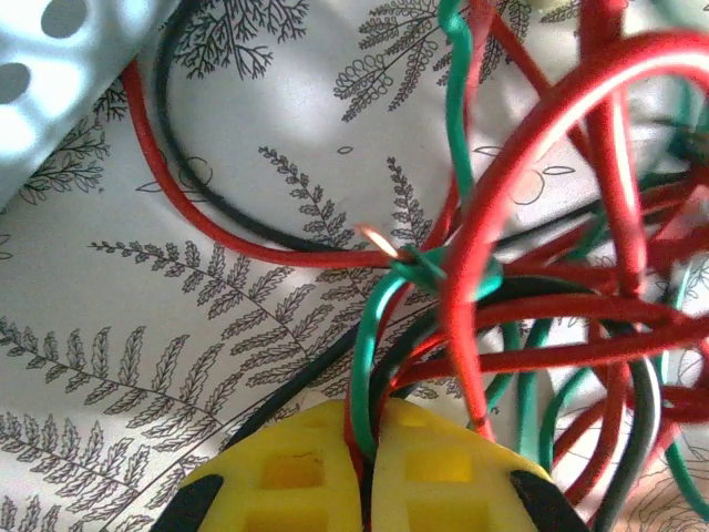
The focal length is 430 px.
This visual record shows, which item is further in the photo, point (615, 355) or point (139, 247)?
point (139, 247)

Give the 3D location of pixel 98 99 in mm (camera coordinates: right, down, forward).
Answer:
(-56, -36, 92)

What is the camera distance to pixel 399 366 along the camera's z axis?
0.262ft

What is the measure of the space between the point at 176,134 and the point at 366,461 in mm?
78

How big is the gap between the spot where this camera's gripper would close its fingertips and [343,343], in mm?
18

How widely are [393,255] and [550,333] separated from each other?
42mm

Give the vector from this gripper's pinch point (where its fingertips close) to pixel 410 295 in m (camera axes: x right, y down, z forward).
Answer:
(0.010, -0.028, 0.002)

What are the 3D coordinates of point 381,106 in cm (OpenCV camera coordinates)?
(0.5, -3.5, 9.5)

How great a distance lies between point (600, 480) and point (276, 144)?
4.15 inches

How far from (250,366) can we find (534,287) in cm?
6.2

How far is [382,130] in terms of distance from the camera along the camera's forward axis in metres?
0.10

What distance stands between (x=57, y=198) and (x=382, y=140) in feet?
0.24

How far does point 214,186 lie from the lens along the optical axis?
0.313ft

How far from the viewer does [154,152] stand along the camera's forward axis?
3.72 inches

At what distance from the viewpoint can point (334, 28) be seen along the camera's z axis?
9.4 cm

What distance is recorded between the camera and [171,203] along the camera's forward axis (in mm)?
95

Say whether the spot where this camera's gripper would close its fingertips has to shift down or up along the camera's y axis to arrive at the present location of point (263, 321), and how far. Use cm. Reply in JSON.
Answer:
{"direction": "up", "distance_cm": 2.2}

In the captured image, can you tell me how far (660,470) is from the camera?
0.10 meters

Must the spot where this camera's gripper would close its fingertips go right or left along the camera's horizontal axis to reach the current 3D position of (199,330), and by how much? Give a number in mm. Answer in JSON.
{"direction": "left", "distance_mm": 37}

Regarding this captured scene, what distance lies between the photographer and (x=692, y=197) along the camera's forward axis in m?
0.09

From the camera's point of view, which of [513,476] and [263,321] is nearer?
[513,476]

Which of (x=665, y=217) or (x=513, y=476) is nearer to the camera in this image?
(x=513, y=476)

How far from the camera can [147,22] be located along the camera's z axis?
9.2cm

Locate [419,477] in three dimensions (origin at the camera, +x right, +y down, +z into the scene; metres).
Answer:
(0.010, 0.033, 0.068)

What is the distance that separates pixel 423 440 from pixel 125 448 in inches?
2.73
